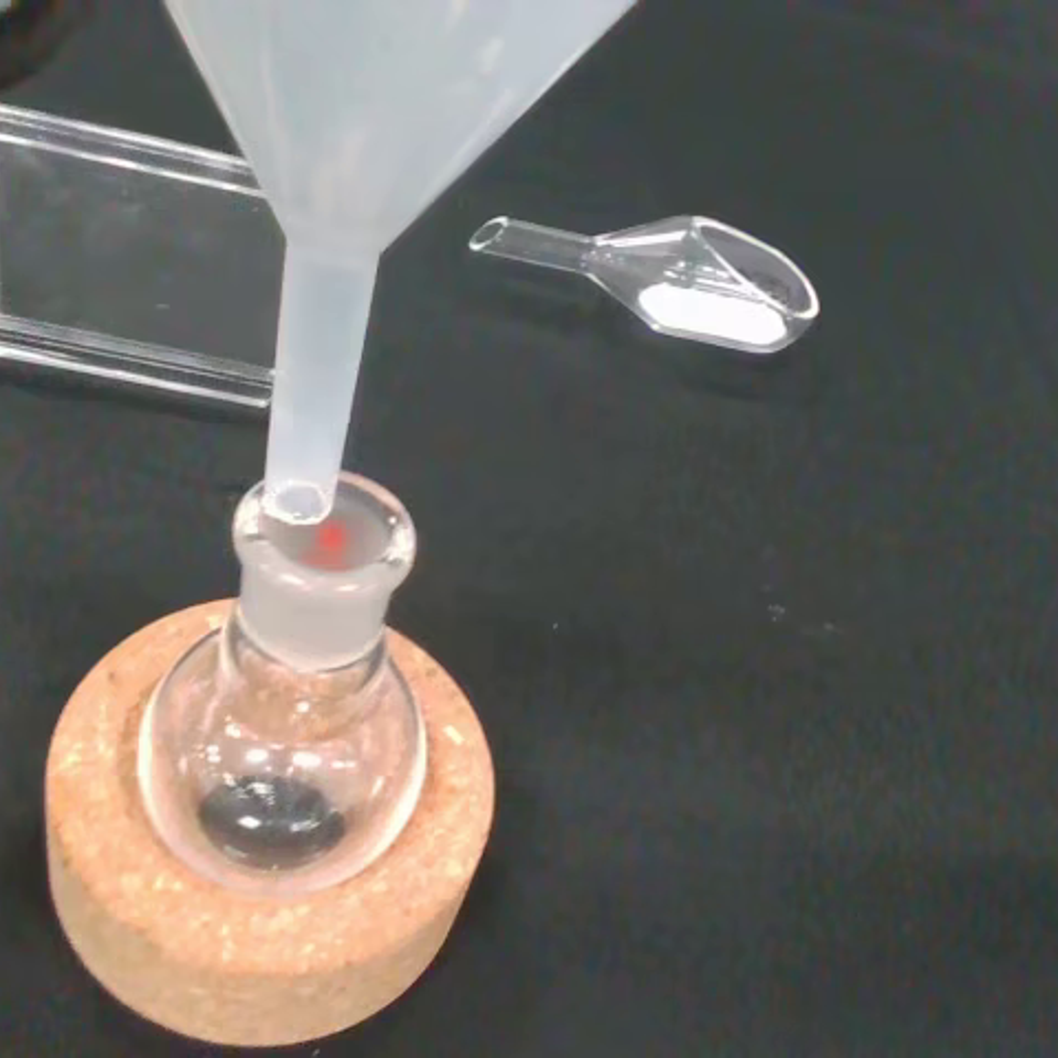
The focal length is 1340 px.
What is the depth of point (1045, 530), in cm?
38.6
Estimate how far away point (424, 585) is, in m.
0.32
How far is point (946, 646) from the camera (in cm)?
34.5
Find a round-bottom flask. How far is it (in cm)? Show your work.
Location: (281, 748)
Endpoints: (153, 694), (402, 680)
Size in the image = sqrt((402 - 153)**2 + (694 - 680)**2) = 249 px
Real size ~ 4.2 cm
Depth = focal length * real size / size in the image = 1340 * 4.2 / 249 = 22.6 cm
